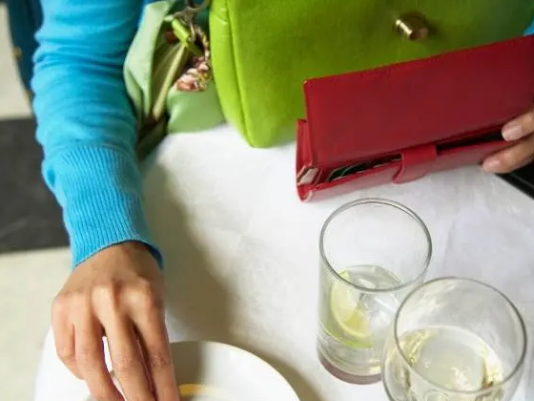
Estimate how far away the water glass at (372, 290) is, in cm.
55.9
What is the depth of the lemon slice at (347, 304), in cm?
54.4
